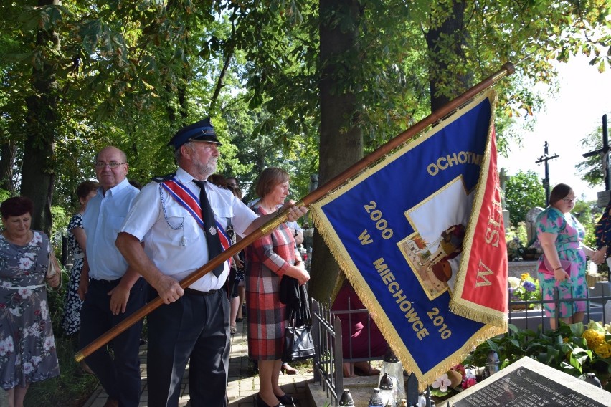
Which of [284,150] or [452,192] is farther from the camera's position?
[284,150]

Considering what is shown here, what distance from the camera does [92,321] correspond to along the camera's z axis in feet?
15.4

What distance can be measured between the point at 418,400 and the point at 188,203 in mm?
1941

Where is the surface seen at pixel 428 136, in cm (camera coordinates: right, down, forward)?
(76, -42, 373)

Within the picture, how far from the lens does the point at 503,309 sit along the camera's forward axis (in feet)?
11.8

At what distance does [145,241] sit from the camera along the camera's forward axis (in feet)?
11.9

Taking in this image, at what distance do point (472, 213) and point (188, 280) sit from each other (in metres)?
1.71

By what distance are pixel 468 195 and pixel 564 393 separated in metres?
1.24

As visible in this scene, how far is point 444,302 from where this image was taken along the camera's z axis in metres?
3.65

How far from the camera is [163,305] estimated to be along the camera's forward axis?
357 cm

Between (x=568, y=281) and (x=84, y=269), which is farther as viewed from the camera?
(x=568, y=281)

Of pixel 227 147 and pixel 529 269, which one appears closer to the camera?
pixel 529 269

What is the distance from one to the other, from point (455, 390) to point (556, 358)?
0.89m

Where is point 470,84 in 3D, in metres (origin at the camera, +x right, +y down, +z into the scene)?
(2.64, -1.90, 9.66)

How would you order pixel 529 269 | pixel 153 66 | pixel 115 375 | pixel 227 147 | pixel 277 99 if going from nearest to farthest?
1. pixel 115 375
2. pixel 153 66
3. pixel 277 99
4. pixel 529 269
5. pixel 227 147

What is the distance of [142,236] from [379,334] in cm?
283

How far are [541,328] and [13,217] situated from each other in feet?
15.4

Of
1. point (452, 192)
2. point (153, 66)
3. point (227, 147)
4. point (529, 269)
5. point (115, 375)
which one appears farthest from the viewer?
point (227, 147)

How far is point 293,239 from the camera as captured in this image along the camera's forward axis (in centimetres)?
538

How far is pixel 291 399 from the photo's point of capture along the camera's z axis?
5348 millimetres

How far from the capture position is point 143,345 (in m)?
8.54

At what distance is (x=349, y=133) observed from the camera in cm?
761

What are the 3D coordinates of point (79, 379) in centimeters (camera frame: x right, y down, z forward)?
(-246, 191, 654)
